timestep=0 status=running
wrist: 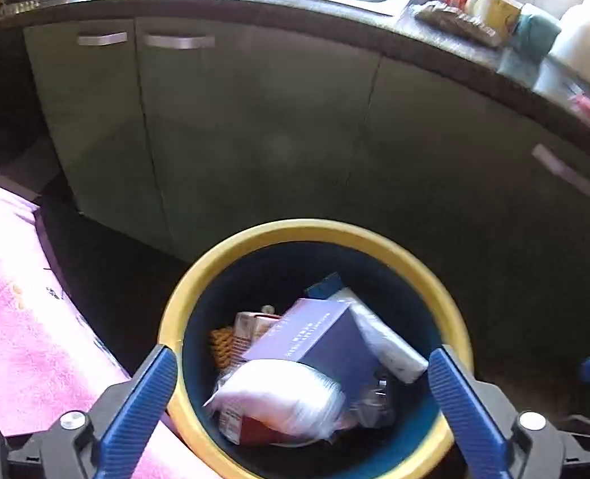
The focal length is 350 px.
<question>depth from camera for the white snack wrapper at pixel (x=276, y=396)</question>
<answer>About 0.199 metres</answer>
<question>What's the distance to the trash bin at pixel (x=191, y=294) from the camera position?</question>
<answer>About 0.244 metres</answer>
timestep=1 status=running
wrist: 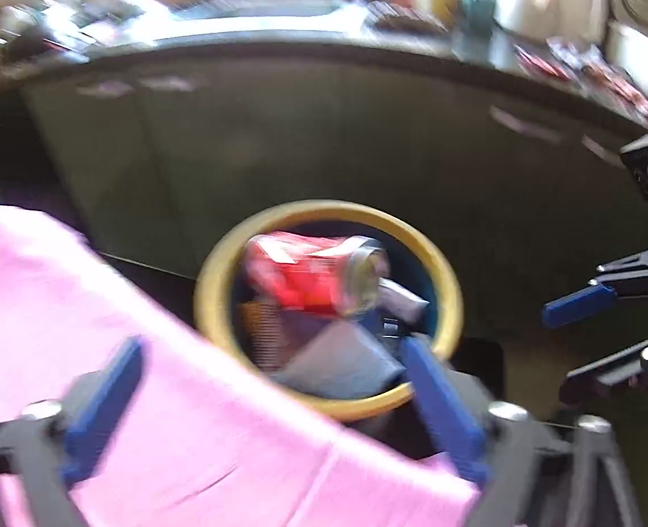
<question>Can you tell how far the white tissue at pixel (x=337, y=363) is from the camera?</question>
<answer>About 0.300 metres</answer>
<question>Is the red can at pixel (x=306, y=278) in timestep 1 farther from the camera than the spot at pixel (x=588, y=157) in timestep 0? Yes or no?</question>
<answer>No</answer>
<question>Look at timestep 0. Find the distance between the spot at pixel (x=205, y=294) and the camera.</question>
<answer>About 0.261 metres</answer>
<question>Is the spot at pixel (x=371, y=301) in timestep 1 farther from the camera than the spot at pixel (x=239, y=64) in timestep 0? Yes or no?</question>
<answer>No</answer>
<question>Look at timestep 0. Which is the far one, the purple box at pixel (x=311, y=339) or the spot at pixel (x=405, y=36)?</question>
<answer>The spot at pixel (x=405, y=36)</answer>
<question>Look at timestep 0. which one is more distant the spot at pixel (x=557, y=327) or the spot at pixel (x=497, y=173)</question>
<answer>The spot at pixel (x=557, y=327)</answer>
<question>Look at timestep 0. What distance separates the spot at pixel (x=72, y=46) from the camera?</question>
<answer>About 0.517 metres</answer>
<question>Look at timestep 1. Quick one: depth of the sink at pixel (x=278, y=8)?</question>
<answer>About 0.713 metres</answer>
